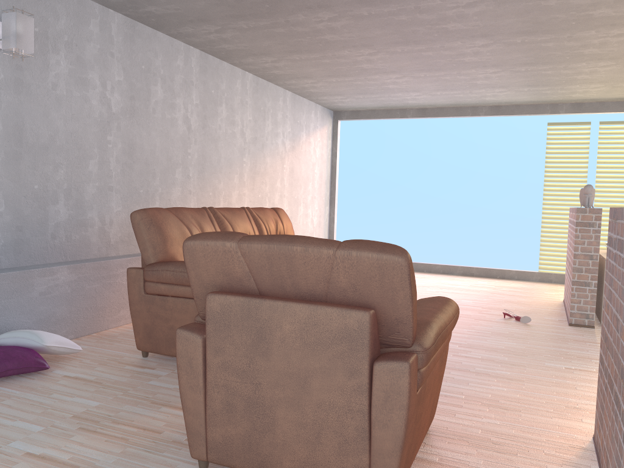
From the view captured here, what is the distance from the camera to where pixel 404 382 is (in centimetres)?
168

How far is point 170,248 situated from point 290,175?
4092 millimetres

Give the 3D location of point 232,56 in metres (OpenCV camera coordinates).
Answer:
(-0.81, -1.81, 5.51)

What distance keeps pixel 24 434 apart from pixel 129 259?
2.10 metres

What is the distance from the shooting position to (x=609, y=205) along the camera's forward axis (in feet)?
23.7

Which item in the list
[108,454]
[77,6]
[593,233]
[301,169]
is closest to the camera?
[108,454]

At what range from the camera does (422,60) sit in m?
5.38

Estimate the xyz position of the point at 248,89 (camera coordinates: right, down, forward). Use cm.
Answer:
(-73, -165, 619)

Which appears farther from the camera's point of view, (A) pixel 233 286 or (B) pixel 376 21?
(B) pixel 376 21

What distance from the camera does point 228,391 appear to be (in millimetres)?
1934

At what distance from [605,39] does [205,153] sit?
3761 mm

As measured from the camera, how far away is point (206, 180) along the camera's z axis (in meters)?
5.53

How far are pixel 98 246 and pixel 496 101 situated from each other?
18.3 feet

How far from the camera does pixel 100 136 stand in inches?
165

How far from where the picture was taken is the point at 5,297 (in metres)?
3.32

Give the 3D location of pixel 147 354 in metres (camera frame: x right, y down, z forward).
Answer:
(-1.05, 0.77, 3.46)

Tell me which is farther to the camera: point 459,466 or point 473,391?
point 473,391

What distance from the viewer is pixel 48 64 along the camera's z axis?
12.2 ft

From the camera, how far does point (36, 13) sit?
11.8 feet

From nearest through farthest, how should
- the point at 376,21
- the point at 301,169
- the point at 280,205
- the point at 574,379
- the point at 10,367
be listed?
the point at 10,367 → the point at 574,379 → the point at 376,21 → the point at 280,205 → the point at 301,169

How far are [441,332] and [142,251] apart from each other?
2060 mm

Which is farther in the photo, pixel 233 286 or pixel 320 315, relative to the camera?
pixel 233 286

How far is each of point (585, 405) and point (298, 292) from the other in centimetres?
195
